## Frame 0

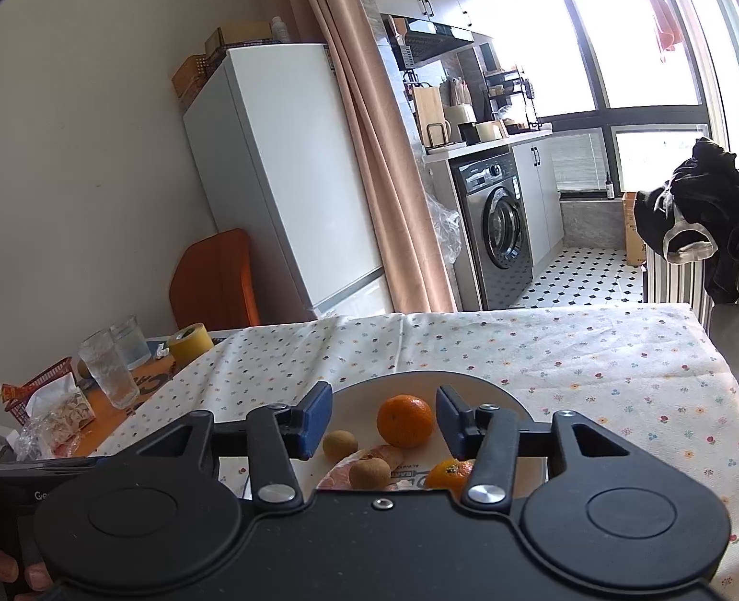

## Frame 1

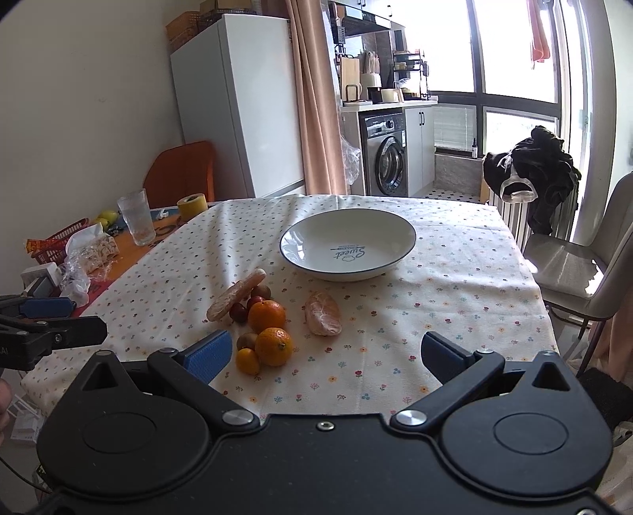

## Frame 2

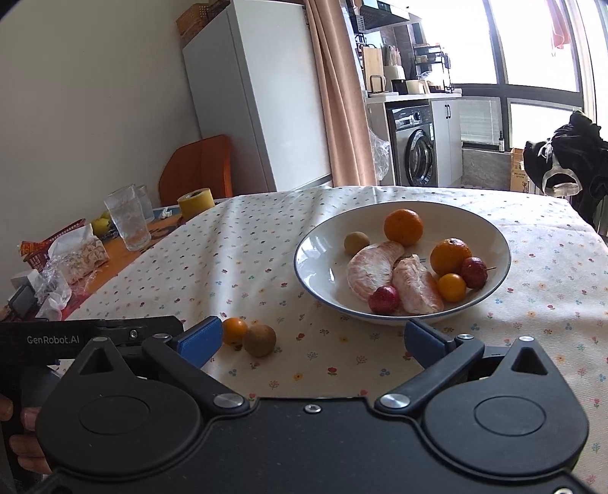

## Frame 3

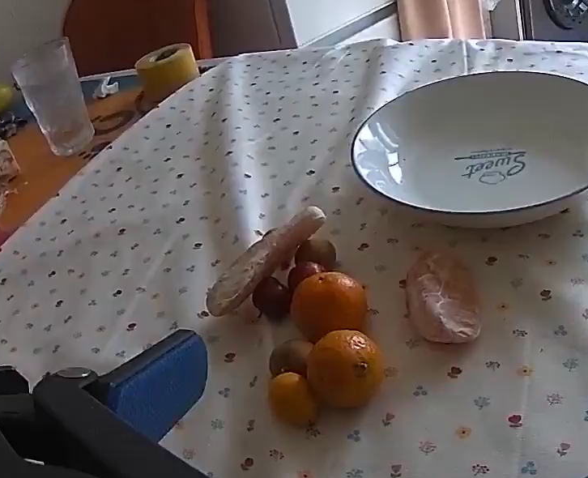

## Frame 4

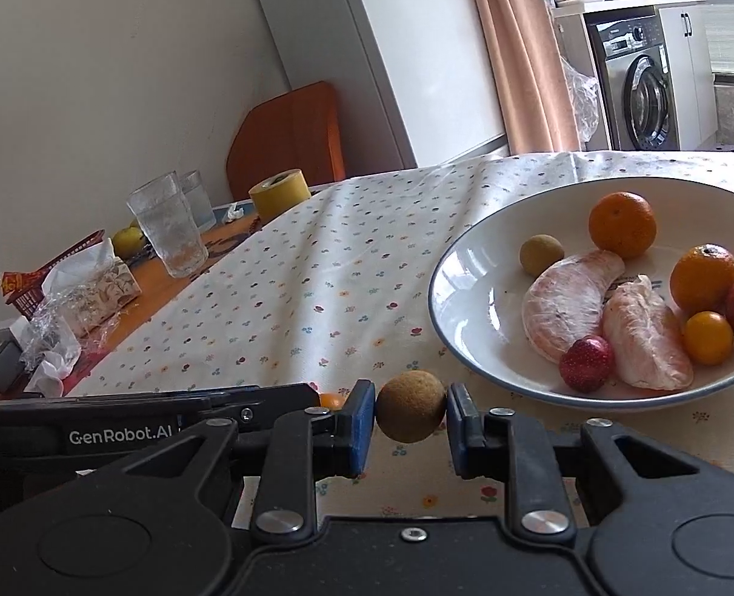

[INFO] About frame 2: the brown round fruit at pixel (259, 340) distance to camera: 208 mm
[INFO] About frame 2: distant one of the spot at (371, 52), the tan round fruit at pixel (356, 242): the spot at (371, 52)
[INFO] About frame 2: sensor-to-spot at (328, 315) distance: 240 mm
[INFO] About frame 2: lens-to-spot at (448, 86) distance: 2093 mm
